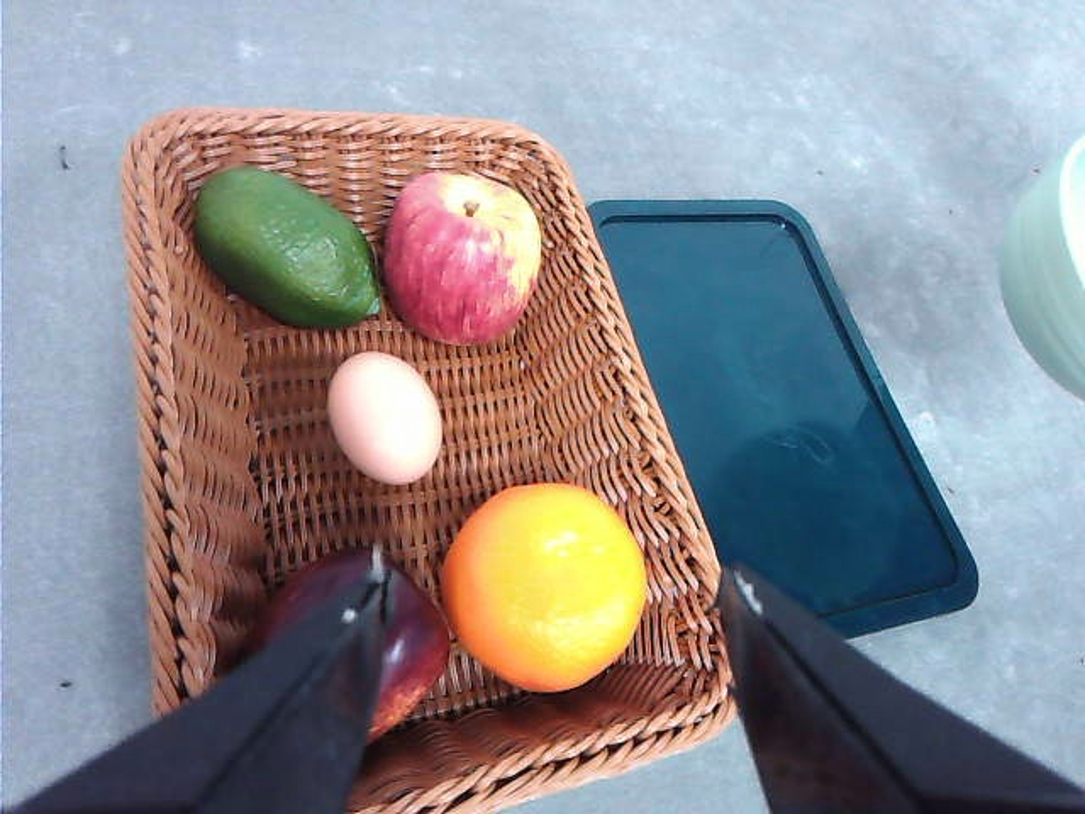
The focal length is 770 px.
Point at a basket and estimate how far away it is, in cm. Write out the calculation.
Pixel: (255, 496)
Edges: (143, 471), (670, 439)
Apparent size = √((670 − 143)² + (471 − 439)²) = 528 px
Actual size ≈ 19.8 cm
Depth = focal length × actual size ÷ apparent size = 770 × 19.8 ÷ 528 = 28.9 cm
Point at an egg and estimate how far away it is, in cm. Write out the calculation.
Pixel: (382, 406)
Edges: (346, 359), (423, 475)
Apparent size = √((423 − 346)² + (475 − 359)²) = 139 px
Actual size ≈ 5.9 cm
Depth = focal length × actual size ÷ apparent size = 770 × 5.9 ÷ 139 = 32.7 cm
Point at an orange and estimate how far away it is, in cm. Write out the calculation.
Pixel: (545, 584)
Edges: (474, 514), (616, 656)
Apparent size = √((616 − 474)² + (656 − 514)²) = 201 px
Actual size ≈ 7.4 cm
Depth = focal length × actual size ÷ apparent size = 770 × 7.4 ÷ 201 = 28.3 cm
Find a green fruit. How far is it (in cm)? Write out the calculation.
Pixel: (277, 241)
Edges: (255, 304), (321, 200)
Apparent size = √((321 − 255)² + (304 − 200)²) = 123 px
Actual size ≈ 5.4 cm
Depth = focal length × actual size ÷ apparent size = 770 × 5.4 ÷ 123 = 33.8 cm
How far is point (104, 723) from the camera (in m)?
0.275
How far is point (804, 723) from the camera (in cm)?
9.3
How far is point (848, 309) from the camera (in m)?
0.482
